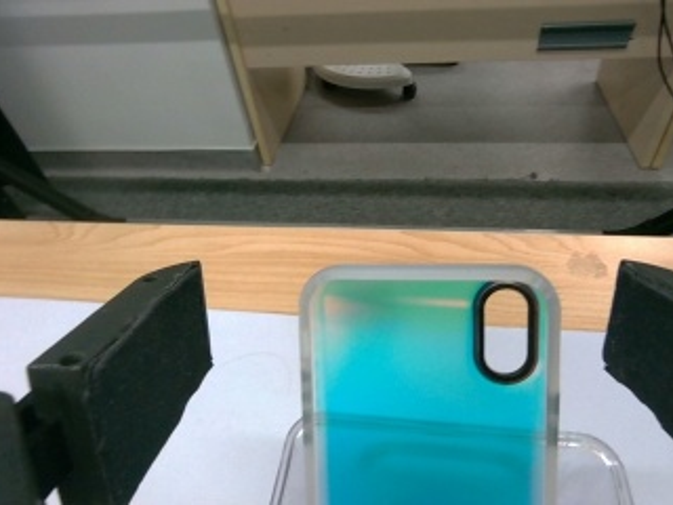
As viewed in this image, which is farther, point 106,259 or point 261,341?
point 106,259

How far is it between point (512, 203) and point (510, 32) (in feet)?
1.459

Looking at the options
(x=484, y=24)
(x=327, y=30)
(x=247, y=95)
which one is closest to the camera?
(x=484, y=24)

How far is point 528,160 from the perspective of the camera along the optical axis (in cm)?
138.7

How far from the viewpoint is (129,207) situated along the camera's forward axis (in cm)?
147.7

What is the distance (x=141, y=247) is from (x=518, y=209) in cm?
110.9

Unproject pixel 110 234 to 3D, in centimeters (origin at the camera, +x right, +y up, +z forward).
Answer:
(-18.3, 1.5, 38.3)

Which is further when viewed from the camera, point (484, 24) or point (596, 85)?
point (596, 85)

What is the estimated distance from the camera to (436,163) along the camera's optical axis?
56.61 inches

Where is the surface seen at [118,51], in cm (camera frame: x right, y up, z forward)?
(-59.8, 55.5, 129.5)

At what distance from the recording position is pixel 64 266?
1.190 ft

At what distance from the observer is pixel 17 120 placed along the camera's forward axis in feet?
5.026

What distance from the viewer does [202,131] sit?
57.10 inches

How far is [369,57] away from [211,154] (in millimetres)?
609

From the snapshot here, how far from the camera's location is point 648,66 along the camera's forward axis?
4.136ft

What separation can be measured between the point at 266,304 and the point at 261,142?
1225mm

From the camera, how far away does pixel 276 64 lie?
1.274m

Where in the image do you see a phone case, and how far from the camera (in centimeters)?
[430, 379], 13.5 centimeters
